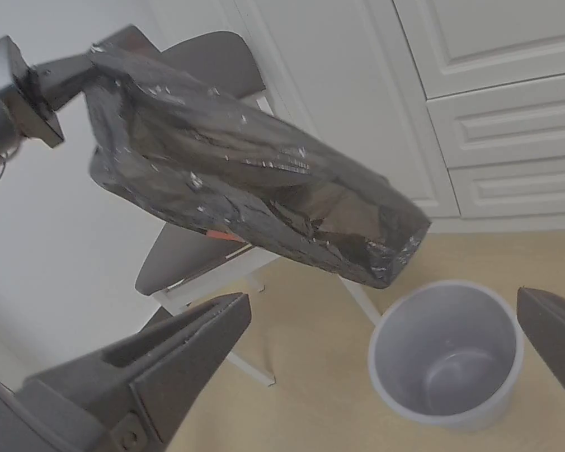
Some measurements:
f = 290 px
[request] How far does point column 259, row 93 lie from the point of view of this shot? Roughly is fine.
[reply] 76 cm.
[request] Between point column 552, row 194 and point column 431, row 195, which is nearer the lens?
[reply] Point column 552, row 194.
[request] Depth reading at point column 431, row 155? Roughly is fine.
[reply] 62 cm.
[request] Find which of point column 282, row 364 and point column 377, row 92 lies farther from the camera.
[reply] Point column 282, row 364.
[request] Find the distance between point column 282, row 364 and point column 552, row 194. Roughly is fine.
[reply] 83 cm.
